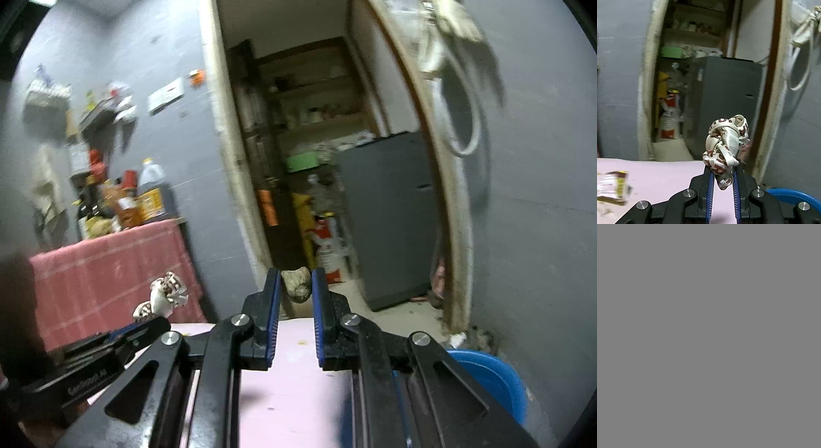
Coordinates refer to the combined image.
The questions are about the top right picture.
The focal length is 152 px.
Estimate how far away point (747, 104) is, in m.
1.233
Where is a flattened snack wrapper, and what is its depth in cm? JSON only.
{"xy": [612, 186], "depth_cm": 19.4}
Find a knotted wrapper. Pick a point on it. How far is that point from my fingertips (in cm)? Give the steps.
Where the fingertips would meet: pixel (721, 164), depth ≈ 13.1 cm
Knotted wrapper: pixel (725, 145), depth ≈ 11.6 cm
Ahead = object depth − fingertip depth = 11.6 − 13.1 = -1.5 cm
Right of the fingertips ≈ 0.4 cm
Down from the fingertips ≈ -1.8 cm
Total distance = √(ahead² + right² + down²) = √((-1.5)² + 0.4² + (-1.8)²) = 2.4 cm
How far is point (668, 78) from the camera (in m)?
1.511
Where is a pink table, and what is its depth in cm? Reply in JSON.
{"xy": [661, 176], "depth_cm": 29.6}
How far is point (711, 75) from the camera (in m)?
1.024
